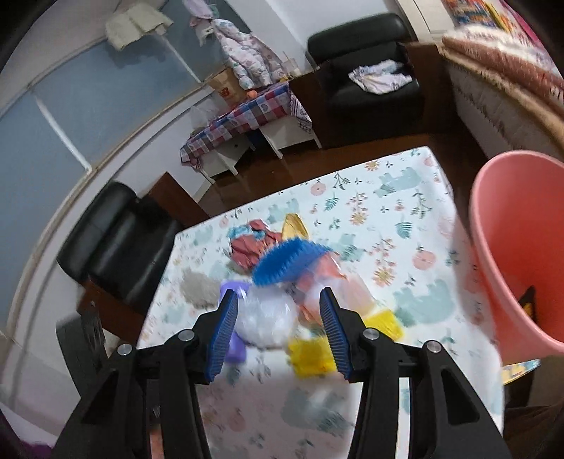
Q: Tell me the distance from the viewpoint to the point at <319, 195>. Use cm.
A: 30.4 centimetres
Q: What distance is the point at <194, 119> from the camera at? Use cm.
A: 165.5 centimetres
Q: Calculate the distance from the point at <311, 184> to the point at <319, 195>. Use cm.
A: 2.6 centimetres
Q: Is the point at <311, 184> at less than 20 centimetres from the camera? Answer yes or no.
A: No
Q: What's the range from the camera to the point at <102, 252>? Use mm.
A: 1095 millimetres
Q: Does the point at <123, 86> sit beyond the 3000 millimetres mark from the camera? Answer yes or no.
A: No
